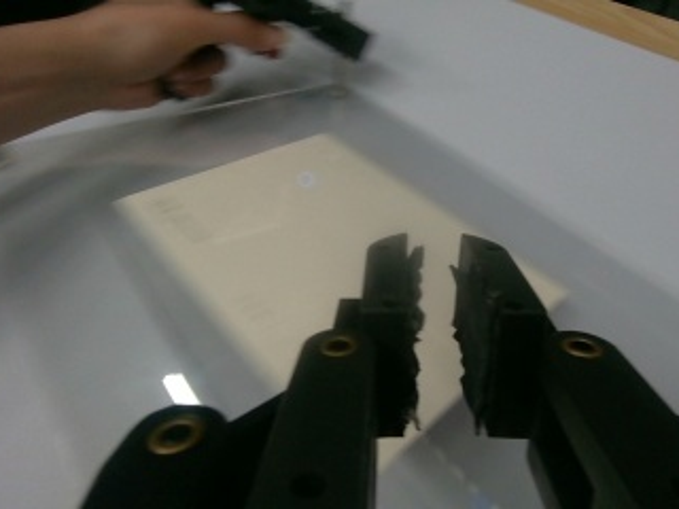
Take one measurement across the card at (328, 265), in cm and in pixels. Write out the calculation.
Real size: about 14.0 cm
Opposite edges: (238, 345), (414, 191)
Size in the image = sqrt((414 - 238)^2 + (345 - 191)^2) = 234 px
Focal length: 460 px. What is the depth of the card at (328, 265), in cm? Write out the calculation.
Distance from the camera = focal length * real size / size in the image = 460 * 14.0 / 234 = 27.5 cm
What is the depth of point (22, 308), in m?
0.280
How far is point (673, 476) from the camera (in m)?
0.043
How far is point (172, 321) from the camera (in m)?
0.261
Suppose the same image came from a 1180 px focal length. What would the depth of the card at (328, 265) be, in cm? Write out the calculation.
Distance from the camera = focal length * real size / size in the image = 1180 * 14.0 / 234 = 70.6 cm
